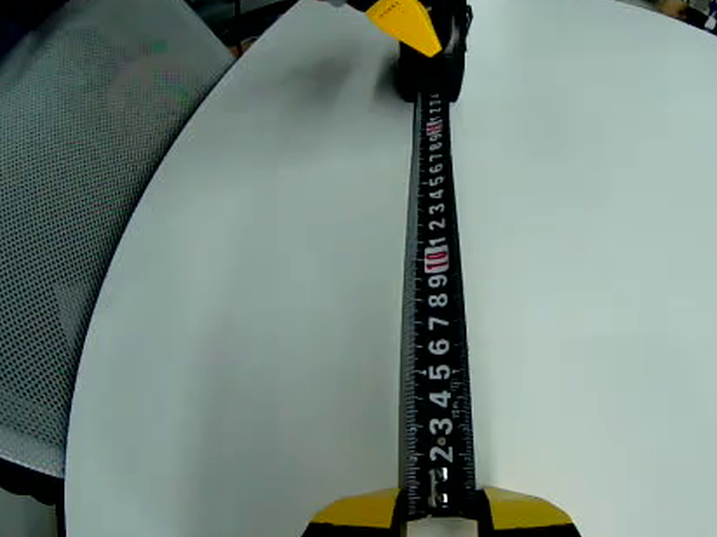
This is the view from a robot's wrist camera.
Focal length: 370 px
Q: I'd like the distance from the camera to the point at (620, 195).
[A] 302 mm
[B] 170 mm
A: B
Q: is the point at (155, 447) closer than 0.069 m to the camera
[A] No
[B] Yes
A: A
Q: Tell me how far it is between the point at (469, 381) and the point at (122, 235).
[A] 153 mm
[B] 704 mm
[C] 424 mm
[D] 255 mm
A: D
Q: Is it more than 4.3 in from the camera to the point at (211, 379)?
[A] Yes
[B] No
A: A
